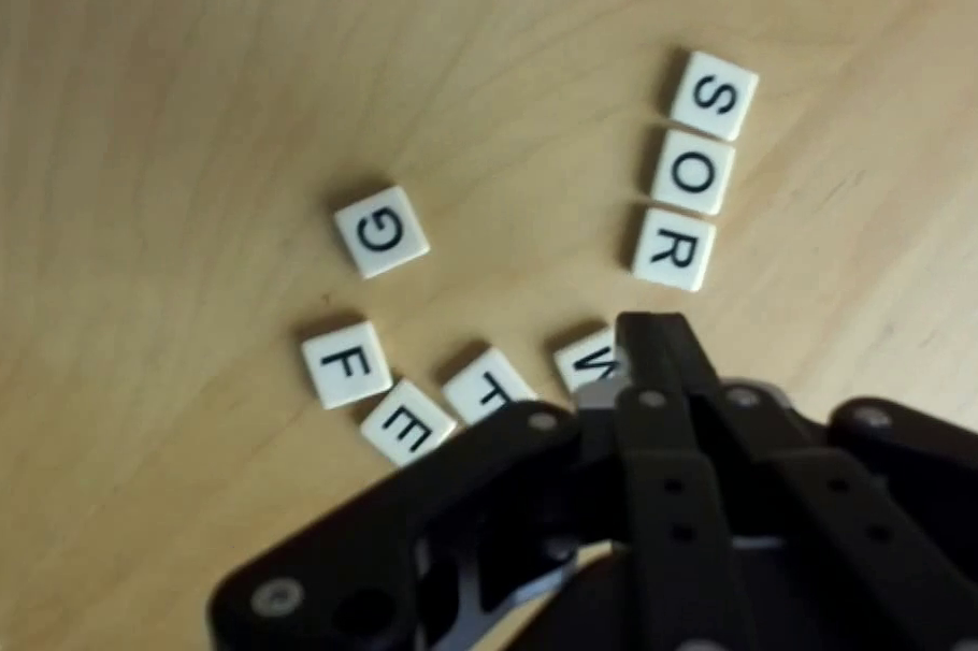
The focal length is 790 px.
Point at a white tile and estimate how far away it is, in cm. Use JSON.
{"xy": [377, 222], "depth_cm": 19.8}
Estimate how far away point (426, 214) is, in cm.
20.4
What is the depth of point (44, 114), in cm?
19.5
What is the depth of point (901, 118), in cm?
21.1
